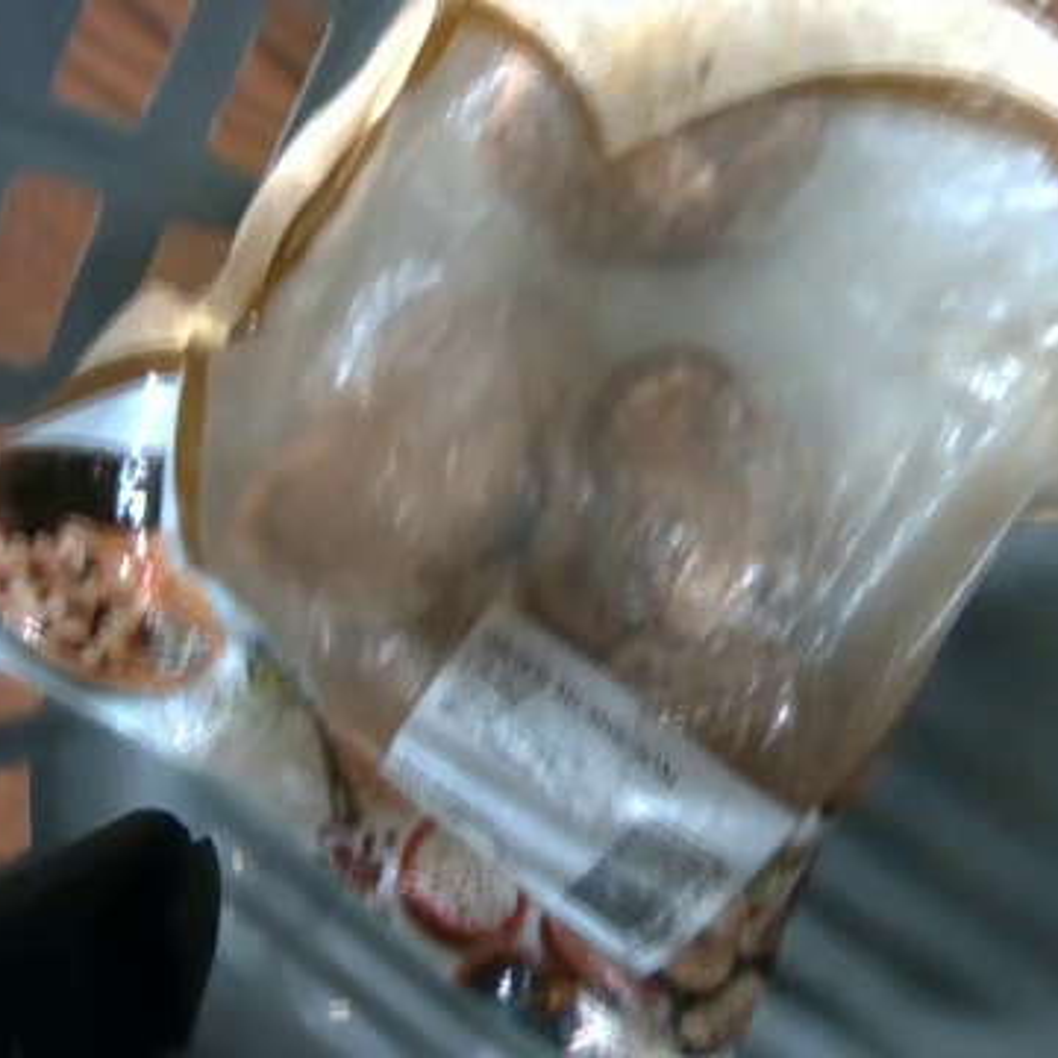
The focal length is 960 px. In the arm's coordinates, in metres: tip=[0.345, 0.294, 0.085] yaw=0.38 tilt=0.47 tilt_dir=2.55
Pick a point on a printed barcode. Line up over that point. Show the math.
Printed barcode: pixel (653, 871)
Going straight down, the gripper lands at: (709, 788)
Gap right in the image ≈ -0.008 m
Gap up in the image ≈ -0.014 m
Image right, in the arm's axes = (cos(yaw), sin(yaw)) = (cos(0.38), sin(0.38)) = (0.929, 0.371)
Image up, in the arm's axes = (-sin(yaw), cos(yaw)) = (-0.371, 0.929)
Move = gap right × image right + gap up × image up = -0.008 × (0.929, 0.371) + (-0.014) × (-0.371, 0.929) = (-0.002, -0.016) m
New position = tip + move = (0.345, 0.294) + (-0.002, -0.016) = (0.343, 0.278) m
Length of the move = √((-0.002)² + (-0.016)²) = 0.016 m
Lined up before the move (within 0.02 m)? 0.016 < 0.02, so yes
